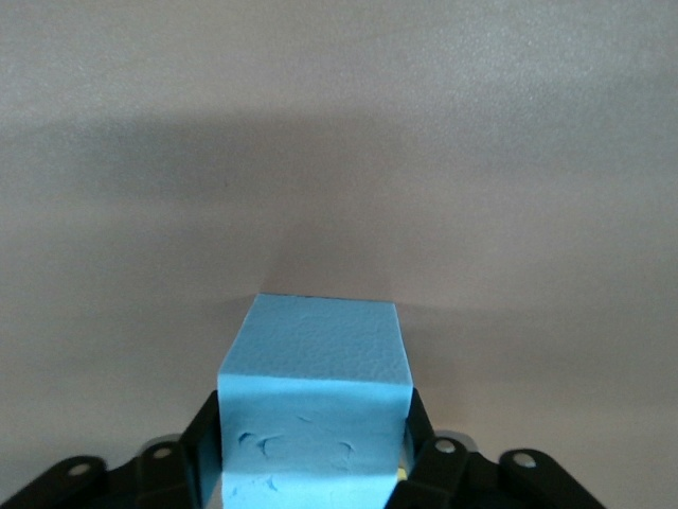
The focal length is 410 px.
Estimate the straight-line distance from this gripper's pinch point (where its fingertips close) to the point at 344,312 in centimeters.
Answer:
3.9

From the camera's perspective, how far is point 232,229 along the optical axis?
0.167 metres

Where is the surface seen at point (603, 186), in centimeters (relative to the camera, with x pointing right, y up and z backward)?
(10.2, 2.7, -15.9)

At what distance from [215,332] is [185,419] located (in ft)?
0.173

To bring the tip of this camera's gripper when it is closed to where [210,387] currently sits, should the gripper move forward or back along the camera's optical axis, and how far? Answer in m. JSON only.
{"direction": "forward", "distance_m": 0.029}

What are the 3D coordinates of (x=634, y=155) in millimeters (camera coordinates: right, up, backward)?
(112, 39, -155)

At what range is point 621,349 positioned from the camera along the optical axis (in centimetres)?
18.3

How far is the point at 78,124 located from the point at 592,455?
27.5cm

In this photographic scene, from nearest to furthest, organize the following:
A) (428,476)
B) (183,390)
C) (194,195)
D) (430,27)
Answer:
1. (428,476)
2. (430,27)
3. (194,195)
4. (183,390)

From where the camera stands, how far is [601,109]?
0.492ft

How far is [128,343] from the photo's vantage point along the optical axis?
0.609 feet

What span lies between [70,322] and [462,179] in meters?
0.181

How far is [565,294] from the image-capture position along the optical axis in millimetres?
174

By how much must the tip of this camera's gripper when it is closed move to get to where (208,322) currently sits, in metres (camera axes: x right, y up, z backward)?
(-0.048, 0.030, -0.018)

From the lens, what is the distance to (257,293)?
0.176 m

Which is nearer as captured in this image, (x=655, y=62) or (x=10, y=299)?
(x=655, y=62)

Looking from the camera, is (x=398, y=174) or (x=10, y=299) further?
(x=10, y=299)

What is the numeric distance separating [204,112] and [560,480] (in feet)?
0.519

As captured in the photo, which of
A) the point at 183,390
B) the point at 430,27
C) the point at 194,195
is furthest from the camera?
the point at 183,390

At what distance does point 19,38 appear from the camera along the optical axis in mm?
145

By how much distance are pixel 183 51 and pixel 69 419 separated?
0.181m

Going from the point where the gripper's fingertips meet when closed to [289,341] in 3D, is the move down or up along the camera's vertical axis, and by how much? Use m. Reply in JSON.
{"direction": "up", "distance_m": 0.030}

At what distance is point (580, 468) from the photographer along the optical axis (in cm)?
20.6

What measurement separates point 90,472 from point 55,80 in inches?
5.30

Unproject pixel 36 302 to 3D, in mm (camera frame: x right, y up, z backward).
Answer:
(-135, -21, -180)

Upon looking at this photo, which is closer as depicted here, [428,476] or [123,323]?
[428,476]

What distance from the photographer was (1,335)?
186mm
